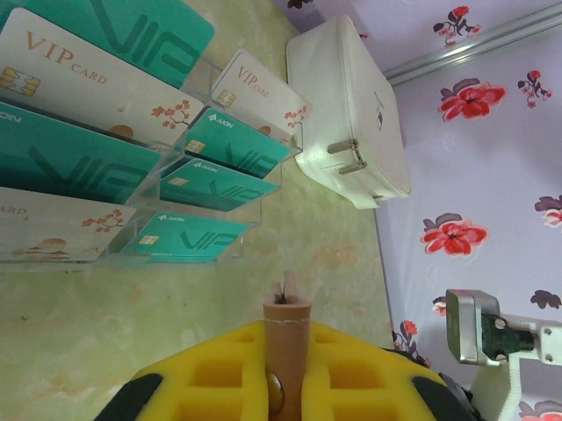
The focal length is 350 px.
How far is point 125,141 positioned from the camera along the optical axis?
0.174 meters

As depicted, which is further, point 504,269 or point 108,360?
point 504,269

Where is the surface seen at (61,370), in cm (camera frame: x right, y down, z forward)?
(-11.9, 8.7, 18.5)

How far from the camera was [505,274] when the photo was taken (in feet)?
2.069

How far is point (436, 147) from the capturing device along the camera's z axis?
718mm

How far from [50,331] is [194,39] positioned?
0.559ft

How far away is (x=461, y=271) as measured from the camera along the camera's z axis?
66.9cm

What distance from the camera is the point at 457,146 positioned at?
69.7cm

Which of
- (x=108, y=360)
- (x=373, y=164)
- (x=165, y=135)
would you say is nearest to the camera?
(x=165, y=135)

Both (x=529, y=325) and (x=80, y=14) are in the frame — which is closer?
(x=80, y=14)

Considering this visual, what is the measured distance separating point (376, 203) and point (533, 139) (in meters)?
0.346

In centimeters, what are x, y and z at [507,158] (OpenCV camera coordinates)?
(43.0, -9.8, 64.8)

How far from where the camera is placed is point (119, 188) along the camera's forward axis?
183mm

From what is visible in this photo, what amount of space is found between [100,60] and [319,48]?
15.19 inches

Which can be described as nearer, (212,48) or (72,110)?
(72,110)

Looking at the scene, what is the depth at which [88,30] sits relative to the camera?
5.49 inches

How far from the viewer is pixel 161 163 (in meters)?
0.186

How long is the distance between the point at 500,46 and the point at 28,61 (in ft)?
2.614

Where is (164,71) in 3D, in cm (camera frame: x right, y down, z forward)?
(-5.8, -6.9, 17.1)

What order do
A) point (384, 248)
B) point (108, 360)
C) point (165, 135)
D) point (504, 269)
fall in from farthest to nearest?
point (384, 248)
point (504, 269)
point (108, 360)
point (165, 135)

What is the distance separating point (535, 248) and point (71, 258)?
0.711 m

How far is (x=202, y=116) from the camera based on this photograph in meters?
0.187

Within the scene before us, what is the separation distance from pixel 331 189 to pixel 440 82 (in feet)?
1.319
